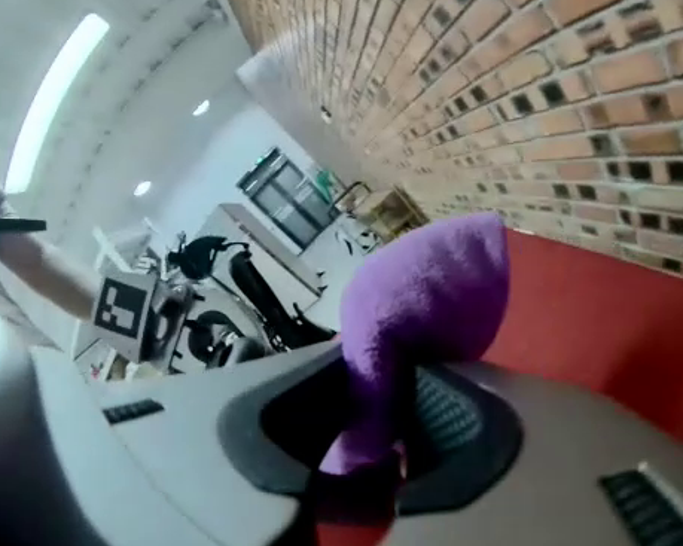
<question>Estimate how far from the lens the spot at pixel (186, 314) is. A rough figure will do.</question>
<answer>Maybe 23 centimetres.</answer>
<question>Estimate how far from the lens the spot at pixel (485, 176) is. A rough figure will do.</question>
<answer>Maybe 58 centimetres.</answer>
<question>Estimate how far from the lens the spot at pixel (381, 137) is. A rough figure will do.</question>
<answer>Maybe 101 centimetres.</answer>
<question>Estimate how far from the lens the spot at pixel (423, 240) is. A rough figure will do.</question>
<answer>Maybe 10 centimetres.</answer>
<question>Estimate how far from the lens the spot at pixel (409, 220) is. A rough figure will do.</question>
<answer>Maybe 159 centimetres.</answer>
<question>Estimate how far from the lens the spot at pixel (320, 182) is. A rough figure will do.</question>
<answer>Maybe 470 centimetres.</answer>
